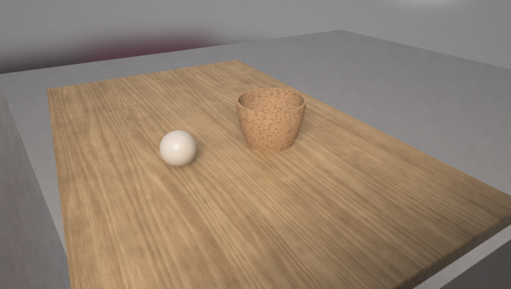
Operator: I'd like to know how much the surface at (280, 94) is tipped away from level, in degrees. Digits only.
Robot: 87
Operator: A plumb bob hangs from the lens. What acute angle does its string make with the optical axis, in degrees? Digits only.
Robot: 61
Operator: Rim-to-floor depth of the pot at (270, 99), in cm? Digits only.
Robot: 9.0
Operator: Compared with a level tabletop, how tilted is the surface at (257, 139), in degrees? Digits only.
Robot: 74
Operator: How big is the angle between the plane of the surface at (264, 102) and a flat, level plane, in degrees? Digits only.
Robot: 82
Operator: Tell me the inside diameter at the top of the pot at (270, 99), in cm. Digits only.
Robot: 13.2
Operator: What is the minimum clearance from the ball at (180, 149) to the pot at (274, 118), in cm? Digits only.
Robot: 9.9
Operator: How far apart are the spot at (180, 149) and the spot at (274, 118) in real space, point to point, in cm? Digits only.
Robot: 17.9
